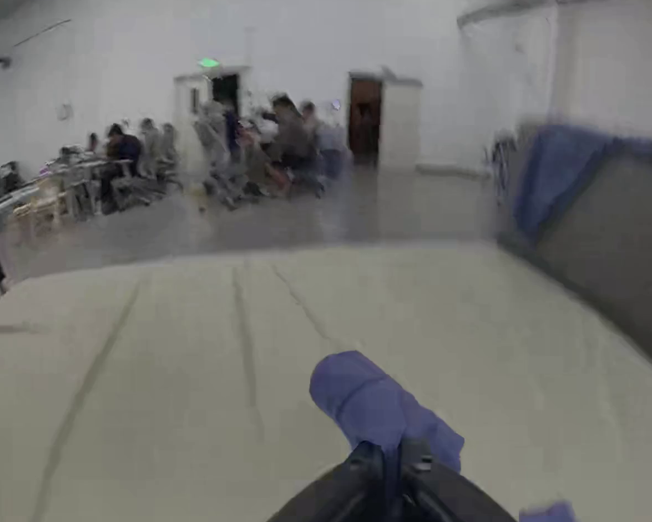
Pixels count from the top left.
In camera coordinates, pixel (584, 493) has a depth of 268 millimetres.
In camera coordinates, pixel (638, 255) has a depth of 518 millimetres.
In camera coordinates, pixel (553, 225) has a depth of 811 millimetres.
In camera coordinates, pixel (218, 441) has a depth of 409 millimetres.
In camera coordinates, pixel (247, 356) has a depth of 591 millimetres.
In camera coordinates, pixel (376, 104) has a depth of 6244 millimetres.
